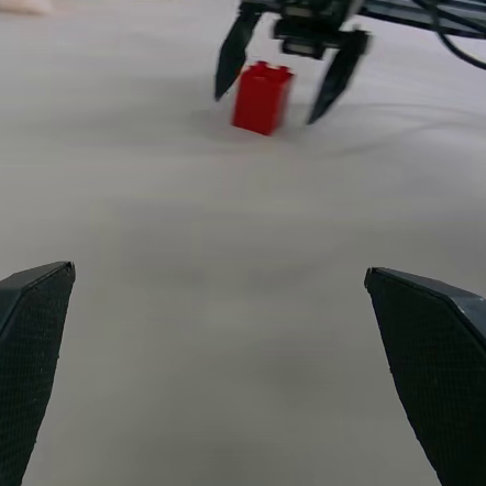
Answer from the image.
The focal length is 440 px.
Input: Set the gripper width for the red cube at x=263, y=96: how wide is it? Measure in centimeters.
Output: 3.7
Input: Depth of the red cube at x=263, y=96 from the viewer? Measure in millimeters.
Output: 302
